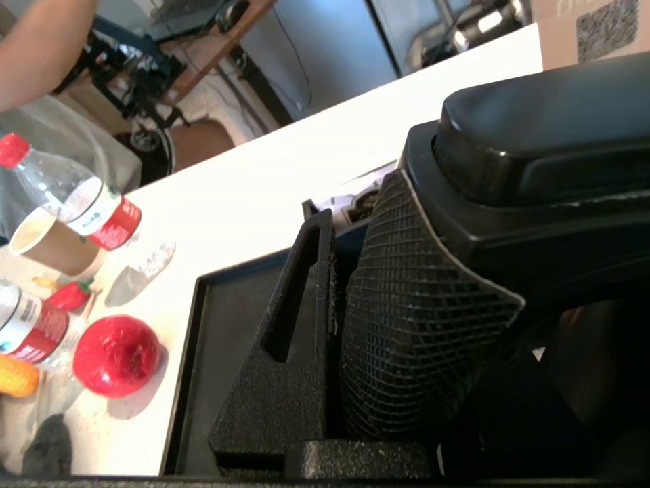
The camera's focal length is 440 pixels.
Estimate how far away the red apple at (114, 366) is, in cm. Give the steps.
True span ≈ 7.6 cm
Edge pixels: (107, 396), (126, 316)
Span in the image = √((126 − 107)² + (396 − 316)²) = 82 px
Depth = focal length × true span / span in the image = 440 × 7.6 / 82 = 40.8 cm
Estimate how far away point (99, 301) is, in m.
0.577
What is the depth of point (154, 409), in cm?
43.6
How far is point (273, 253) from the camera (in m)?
0.458
